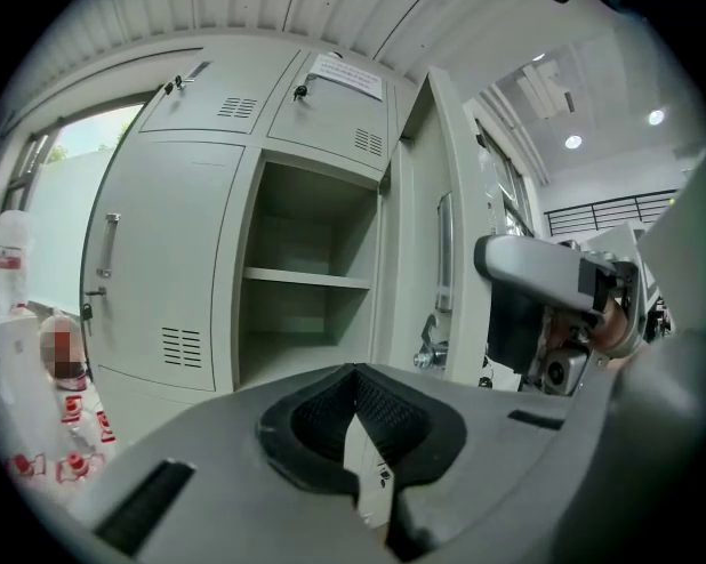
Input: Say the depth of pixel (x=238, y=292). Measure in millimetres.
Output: 248 mm
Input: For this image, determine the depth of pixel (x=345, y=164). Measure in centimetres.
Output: 30.5 cm
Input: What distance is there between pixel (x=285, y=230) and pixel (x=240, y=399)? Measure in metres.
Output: 0.655 m
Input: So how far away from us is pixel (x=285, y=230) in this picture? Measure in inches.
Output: 24.6 in
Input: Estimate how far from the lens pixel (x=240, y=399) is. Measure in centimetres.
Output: 6.0 cm
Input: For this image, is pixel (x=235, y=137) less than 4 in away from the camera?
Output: No
